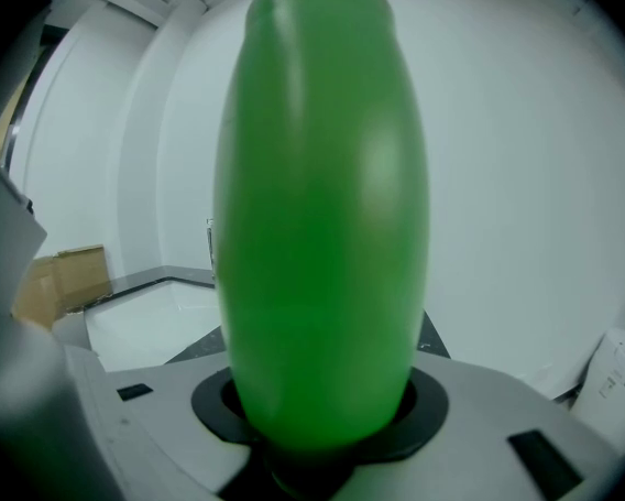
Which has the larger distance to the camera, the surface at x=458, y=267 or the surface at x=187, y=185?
The surface at x=187, y=185
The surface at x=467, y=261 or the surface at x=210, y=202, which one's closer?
The surface at x=467, y=261
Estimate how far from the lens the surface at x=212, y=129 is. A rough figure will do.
0.47 m
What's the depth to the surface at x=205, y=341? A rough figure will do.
0.16 m
